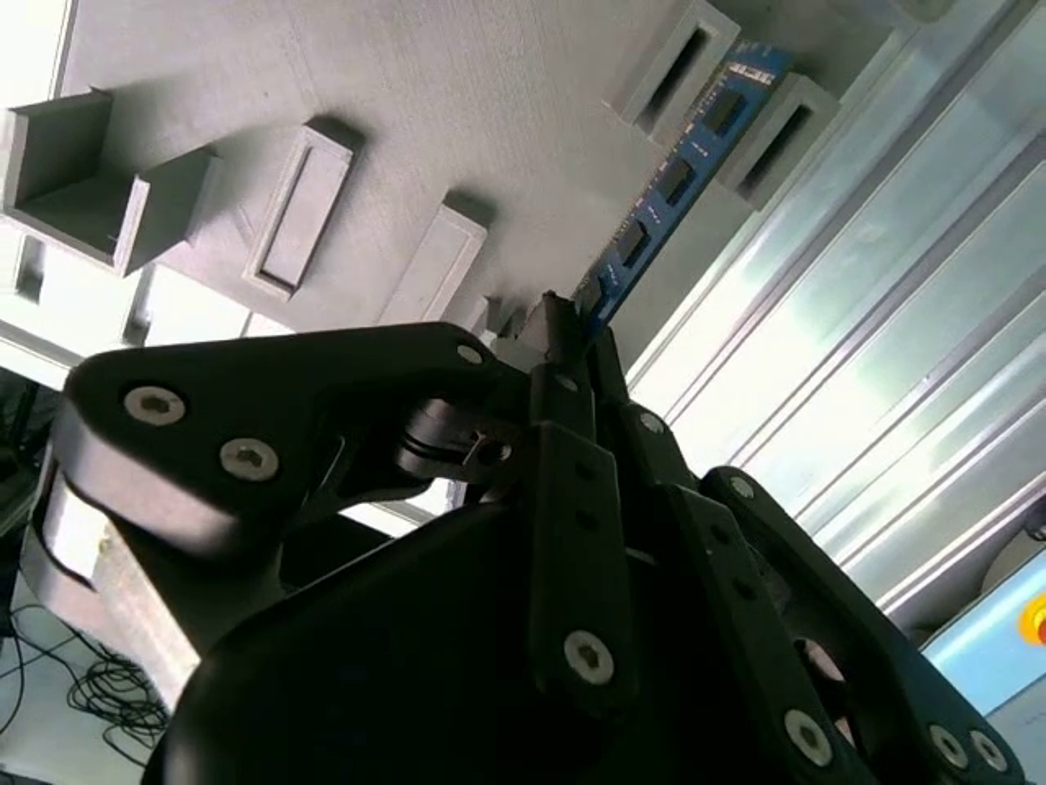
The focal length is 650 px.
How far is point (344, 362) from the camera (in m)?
0.10
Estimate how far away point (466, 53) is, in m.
0.19
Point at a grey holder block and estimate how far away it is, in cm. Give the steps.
Position in the image: (314, 175)
Edges: (274, 197), (327, 218)
Apparent span = sqrt((327 - 274)^2 + (218 - 197)^2) = 57 px
True span: about 1.7 cm
Distance from the camera = focal length * true span / apparent span = 650 * 1.7 / 57 = 19.4 cm
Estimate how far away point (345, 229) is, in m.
0.22
